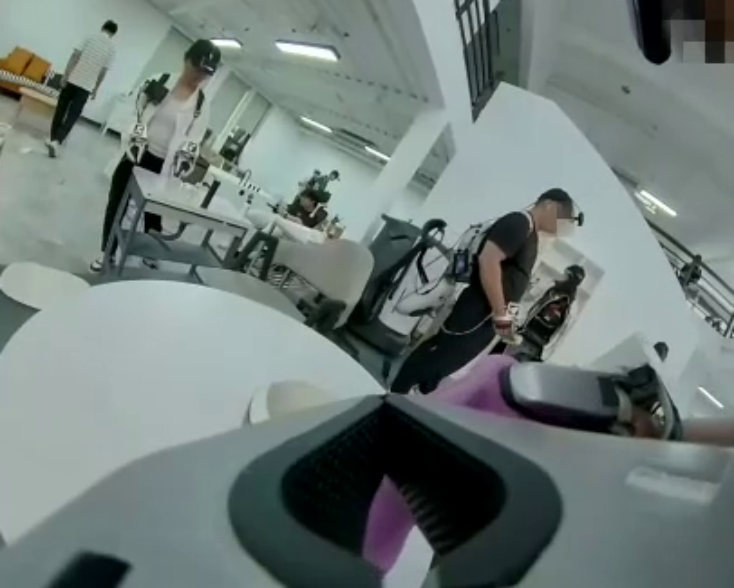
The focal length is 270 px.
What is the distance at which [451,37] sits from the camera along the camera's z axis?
1.799m

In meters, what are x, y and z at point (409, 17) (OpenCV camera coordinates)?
(0.309, -2.126, 1.488)

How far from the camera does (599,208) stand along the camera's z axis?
2672 mm

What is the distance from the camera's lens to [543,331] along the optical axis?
2.189 m

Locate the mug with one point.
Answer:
[282,400]

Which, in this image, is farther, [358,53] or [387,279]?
[358,53]

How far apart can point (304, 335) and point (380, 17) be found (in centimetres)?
308.3

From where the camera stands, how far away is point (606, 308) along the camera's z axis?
2.671 meters

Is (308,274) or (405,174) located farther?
(405,174)

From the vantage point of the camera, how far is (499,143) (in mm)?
3167

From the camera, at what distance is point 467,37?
87.69 inches

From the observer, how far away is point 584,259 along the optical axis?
2759 mm

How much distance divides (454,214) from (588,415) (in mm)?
3655

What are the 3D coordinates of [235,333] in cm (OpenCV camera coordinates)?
(-20.4, 6.4, 40.6)

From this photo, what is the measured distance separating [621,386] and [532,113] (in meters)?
4.379

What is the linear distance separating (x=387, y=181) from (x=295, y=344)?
276.2cm

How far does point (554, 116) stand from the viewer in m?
2.838

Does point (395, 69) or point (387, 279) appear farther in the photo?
point (395, 69)
